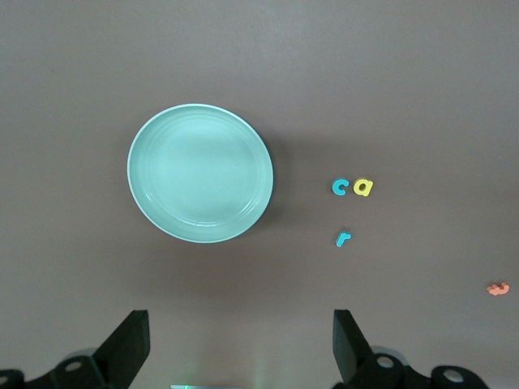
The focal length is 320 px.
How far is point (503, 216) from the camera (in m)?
0.48
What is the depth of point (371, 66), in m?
0.40
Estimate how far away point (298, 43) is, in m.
0.39
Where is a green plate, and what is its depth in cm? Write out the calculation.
Location: (200, 176)
Opposite edges: (148, 121), (252, 225)
Apparent size = √((252 − 148)² + (225 − 121)²) = 147 px
Actual size ≈ 19.6 cm
Distance from the camera = focal length × actual size ÷ apparent size = 320 × 19.6 ÷ 147 = 42.7 cm
